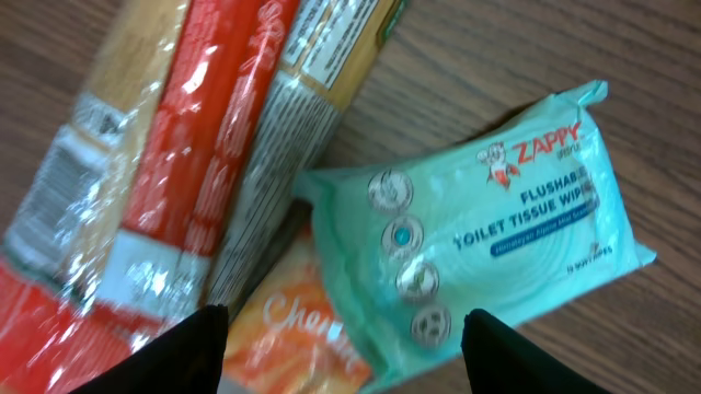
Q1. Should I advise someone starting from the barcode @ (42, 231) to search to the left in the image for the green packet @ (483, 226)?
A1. no

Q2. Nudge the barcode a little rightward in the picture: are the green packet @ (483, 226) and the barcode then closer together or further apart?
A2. closer together

